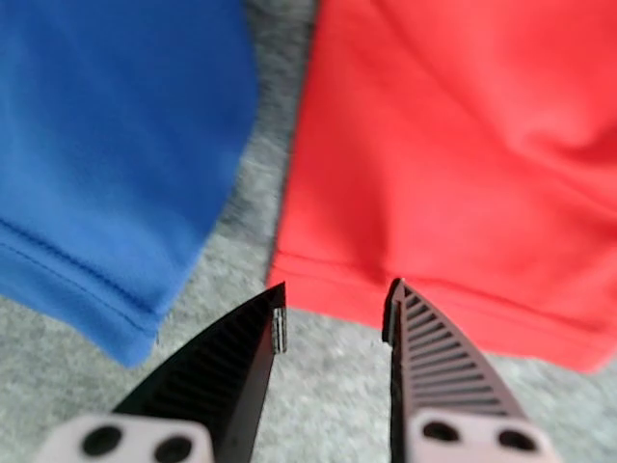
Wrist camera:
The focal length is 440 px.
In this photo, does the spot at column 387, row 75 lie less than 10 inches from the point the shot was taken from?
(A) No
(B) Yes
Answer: B
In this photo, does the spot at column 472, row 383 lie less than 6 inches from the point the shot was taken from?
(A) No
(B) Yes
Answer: B
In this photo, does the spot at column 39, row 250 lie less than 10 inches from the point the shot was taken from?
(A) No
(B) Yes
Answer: B
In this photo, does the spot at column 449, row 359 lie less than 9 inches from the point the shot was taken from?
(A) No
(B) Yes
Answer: B
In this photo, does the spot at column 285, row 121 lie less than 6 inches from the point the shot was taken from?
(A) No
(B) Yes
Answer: B
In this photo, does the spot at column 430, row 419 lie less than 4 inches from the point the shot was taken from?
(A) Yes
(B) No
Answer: A
